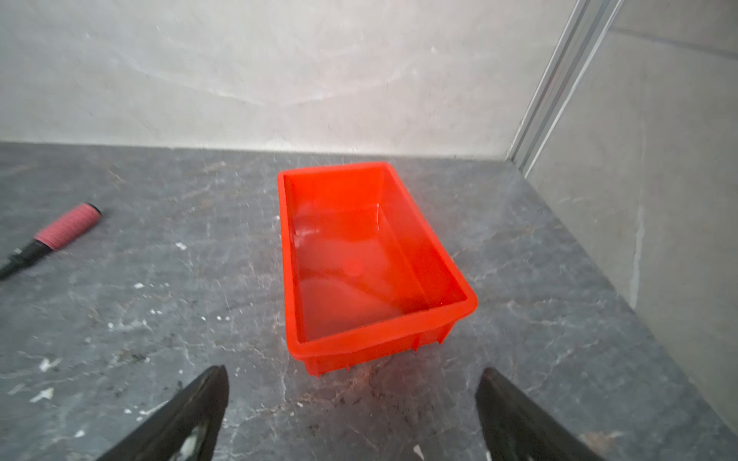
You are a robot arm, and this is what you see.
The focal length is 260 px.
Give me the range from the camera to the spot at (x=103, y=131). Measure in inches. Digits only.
17.7

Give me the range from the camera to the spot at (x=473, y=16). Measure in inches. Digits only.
13.5

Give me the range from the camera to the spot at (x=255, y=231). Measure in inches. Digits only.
12.3

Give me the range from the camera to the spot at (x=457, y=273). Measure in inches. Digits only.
7.9

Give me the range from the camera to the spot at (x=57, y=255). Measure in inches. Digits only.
11.0

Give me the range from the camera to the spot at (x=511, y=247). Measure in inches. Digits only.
12.2

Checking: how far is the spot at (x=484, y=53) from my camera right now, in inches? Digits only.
14.7

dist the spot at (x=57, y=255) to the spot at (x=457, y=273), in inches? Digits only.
16.0

